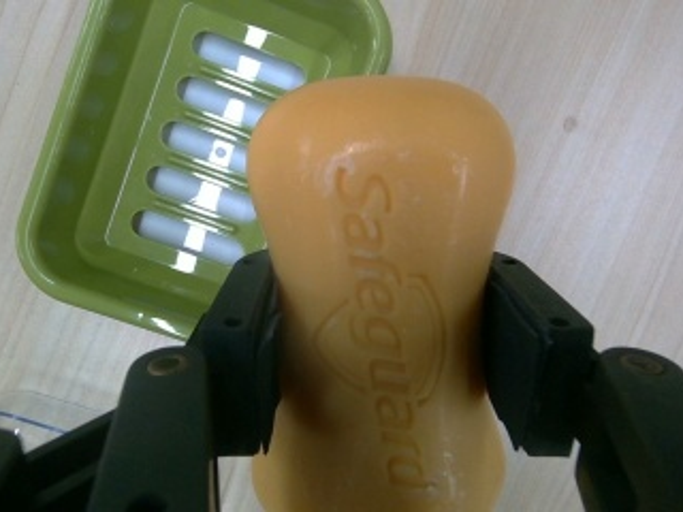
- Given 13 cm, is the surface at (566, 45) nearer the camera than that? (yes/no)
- no
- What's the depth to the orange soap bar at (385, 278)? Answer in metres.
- 0.07 m
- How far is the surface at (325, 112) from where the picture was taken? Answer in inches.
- 3 in
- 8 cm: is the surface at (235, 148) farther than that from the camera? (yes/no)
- yes
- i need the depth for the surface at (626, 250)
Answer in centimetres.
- 20 cm
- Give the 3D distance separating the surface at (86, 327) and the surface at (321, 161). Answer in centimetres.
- 15 cm
